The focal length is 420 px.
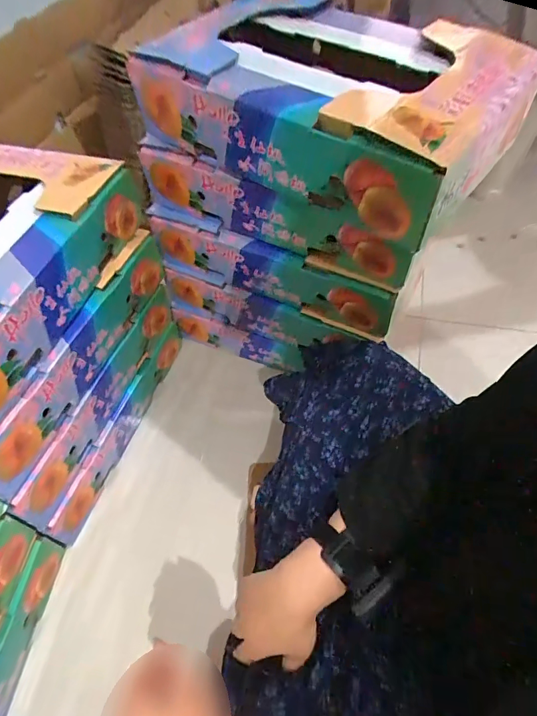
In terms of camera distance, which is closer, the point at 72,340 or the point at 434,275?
the point at 72,340

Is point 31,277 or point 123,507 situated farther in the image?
point 123,507

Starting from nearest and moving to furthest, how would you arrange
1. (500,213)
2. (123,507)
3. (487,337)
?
(123,507), (487,337), (500,213)

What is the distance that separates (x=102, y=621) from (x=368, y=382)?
0.52m

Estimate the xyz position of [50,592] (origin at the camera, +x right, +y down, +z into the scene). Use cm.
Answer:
(-30.9, 33.2, 58.7)

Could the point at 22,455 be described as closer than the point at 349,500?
No

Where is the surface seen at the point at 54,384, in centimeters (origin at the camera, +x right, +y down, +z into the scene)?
(-25.9, 3.2, 50.7)

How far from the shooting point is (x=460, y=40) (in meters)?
0.43

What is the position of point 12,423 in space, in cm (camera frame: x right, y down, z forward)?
(-28.5, 7.3, 46.4)

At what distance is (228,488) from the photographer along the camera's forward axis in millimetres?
681

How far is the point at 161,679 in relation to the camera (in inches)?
15.40

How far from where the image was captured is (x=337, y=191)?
0.44m

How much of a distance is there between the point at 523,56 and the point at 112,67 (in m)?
0.72

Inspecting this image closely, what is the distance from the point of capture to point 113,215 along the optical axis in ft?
1.85

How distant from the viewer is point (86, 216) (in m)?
0.51

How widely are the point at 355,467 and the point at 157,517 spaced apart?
0.38 m

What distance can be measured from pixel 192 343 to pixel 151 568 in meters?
0.42

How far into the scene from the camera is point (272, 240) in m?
0.58

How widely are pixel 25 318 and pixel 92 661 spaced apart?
0.48 metres

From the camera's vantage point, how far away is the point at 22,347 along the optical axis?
0.45 meters

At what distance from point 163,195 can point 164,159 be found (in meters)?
0.07

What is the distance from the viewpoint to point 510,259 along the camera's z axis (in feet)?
3.22

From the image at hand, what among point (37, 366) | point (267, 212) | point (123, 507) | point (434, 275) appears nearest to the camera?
point (37, 366)
